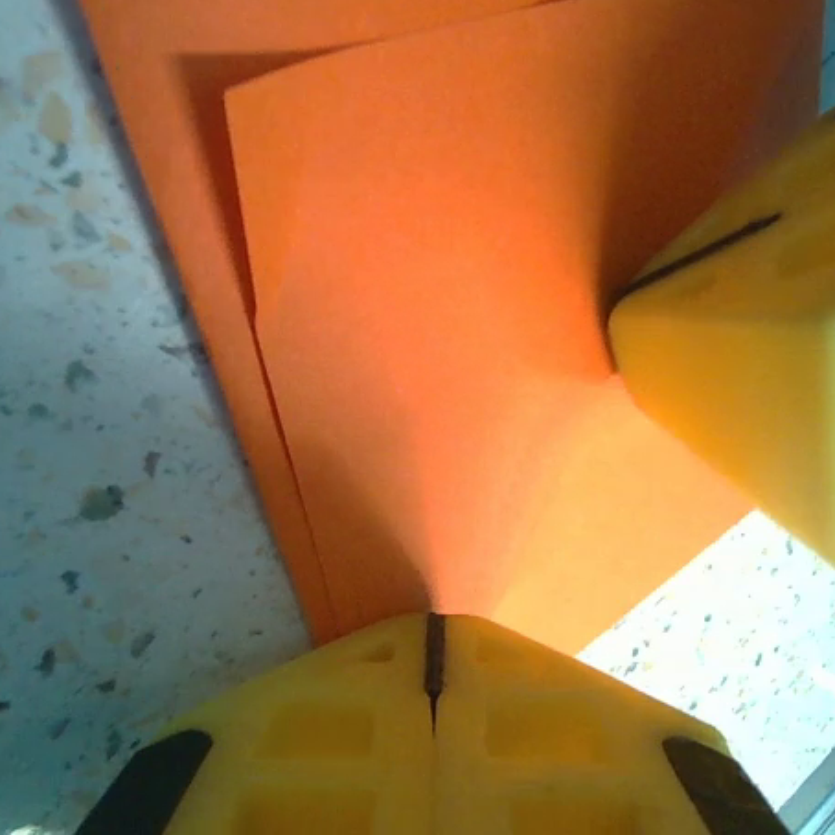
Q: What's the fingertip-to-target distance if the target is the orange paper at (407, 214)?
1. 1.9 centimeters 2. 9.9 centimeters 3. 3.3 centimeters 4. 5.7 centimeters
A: 4
